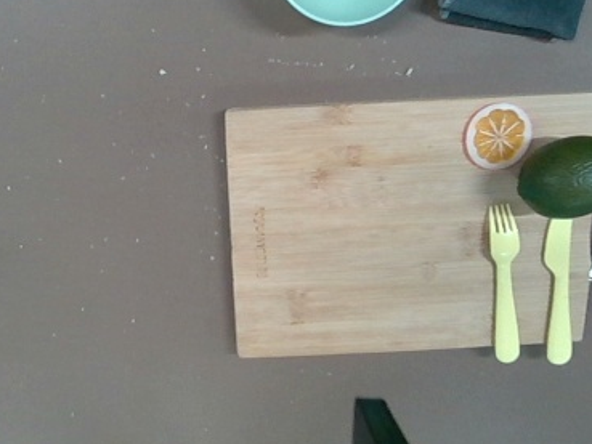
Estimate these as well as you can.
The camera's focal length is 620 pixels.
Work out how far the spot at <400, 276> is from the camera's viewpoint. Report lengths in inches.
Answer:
23in
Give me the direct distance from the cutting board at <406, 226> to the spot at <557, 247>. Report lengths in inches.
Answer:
5in
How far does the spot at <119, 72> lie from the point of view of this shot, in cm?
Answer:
52cm
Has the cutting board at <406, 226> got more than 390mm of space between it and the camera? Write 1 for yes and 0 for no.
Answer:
1
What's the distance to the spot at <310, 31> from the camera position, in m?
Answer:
0.52m
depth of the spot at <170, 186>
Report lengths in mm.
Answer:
553mm
